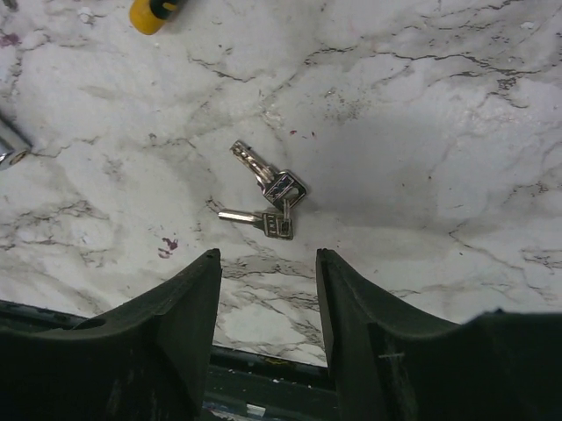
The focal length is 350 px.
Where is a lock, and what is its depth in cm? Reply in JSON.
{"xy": [14, 148], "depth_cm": 18.3}
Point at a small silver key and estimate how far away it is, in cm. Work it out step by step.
Position in the image: (279, 184)
Opposite edges: (235, 142), (296, 203)
Size in the image = √((296 - 235)² + (203 - 142)²) = 86 px
Real size ≈ 4.1 cm
Depth = focal length · real size / size in the image = 350 · 4.1 / 86 = 16.7 cm
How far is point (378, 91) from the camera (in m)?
0.132
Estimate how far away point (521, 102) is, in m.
0.122
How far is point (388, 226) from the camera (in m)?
0.163
